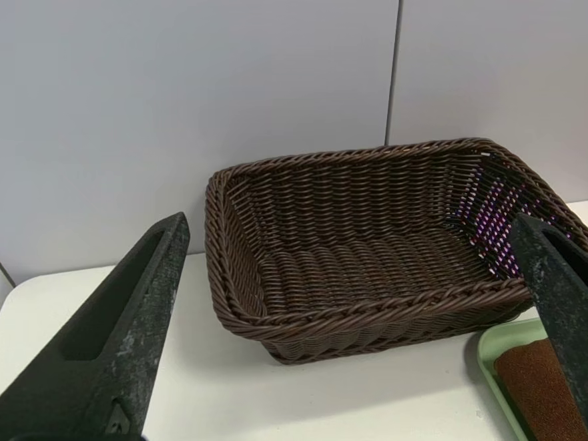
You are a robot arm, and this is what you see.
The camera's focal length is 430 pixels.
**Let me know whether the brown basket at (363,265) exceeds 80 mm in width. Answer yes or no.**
yes

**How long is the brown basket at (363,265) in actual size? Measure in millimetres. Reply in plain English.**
It's 299 mm long.

